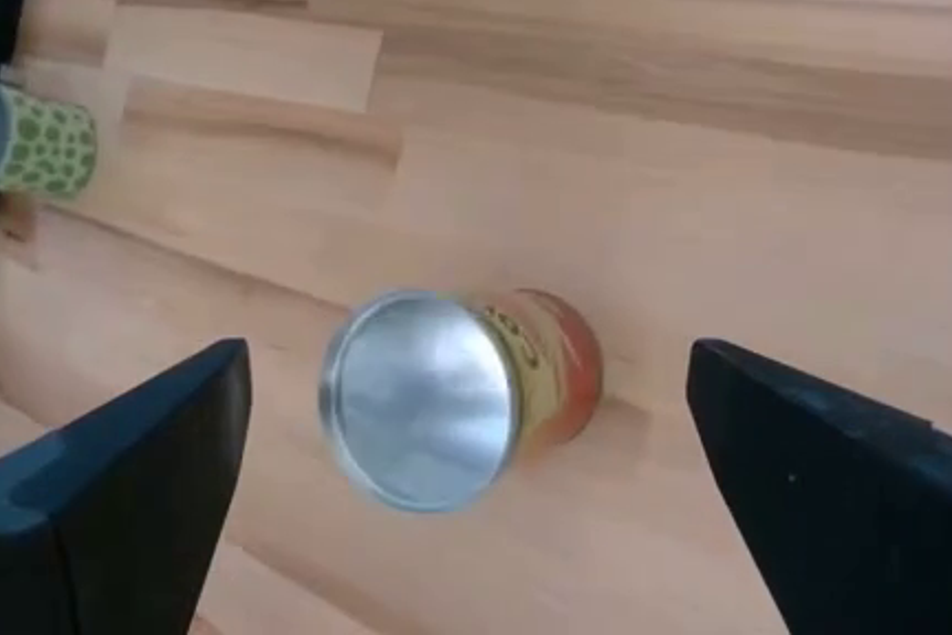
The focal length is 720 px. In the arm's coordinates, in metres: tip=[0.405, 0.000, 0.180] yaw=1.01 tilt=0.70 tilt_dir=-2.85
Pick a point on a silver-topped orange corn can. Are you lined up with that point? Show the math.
Silver-topped orange corn can: at (450, 391)
Spot straight below the gripper: (706, 327)
Offset right in the image ≈ -0.056 m
Offset up in the image ≈ -0.018 m
Image right, in the arm's axes = (cos(yaw), sin(yaw)) = (cos(1.01), sin(1.01)) = (0.532, 0.847)
Image up, in the arm's axes = (-sin(yaw), cos(yaw)) = (-0.847, 0.532)
Move = offset right × image right + offset up × image up = -0.056 × (0.532, 0.847) + (-0.018) × (-0.847, 0.532) = (-0.015, -0.057) m
Goal = tip + move = (0.405, 0.000) + (-0.015, -0.057) = (0.390, -0.057) m
Distance to move = √((-0.015)² + (-0.057)²) = 0.059 m
Lined up (within 0.02 m)? 0.059 ≥ 0.02, so no
